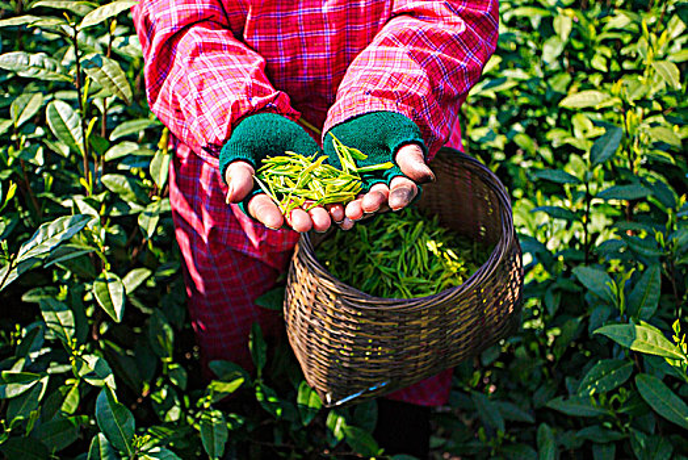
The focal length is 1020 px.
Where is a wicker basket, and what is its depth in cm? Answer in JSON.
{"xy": [408, 327], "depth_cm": 113.9}
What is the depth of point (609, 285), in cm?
128.6
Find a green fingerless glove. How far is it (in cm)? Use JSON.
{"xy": [264, 143], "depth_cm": 110.1}
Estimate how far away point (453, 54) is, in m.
1.165
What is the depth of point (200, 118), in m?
1.114
